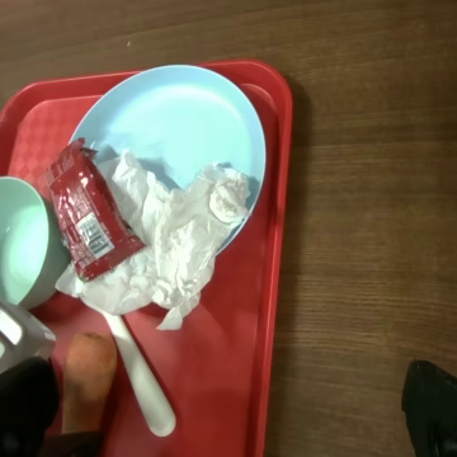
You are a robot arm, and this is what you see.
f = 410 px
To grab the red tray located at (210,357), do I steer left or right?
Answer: left
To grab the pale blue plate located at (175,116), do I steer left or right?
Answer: left
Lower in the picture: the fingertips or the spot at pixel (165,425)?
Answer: the spot at pixel (165,425)
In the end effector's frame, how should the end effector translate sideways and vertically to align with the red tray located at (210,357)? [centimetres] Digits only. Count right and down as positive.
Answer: [-1.3, 14.1]
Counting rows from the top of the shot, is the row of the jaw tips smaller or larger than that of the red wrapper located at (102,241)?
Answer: larger
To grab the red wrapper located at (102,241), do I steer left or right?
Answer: left
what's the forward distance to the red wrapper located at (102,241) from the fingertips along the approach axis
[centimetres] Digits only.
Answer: 20.5
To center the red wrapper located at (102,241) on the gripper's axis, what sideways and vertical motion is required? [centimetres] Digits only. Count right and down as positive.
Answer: [-9.5, 6.7]
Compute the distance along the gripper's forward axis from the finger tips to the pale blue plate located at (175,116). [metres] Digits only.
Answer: 0.294
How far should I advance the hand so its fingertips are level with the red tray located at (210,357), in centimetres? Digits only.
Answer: 16.4
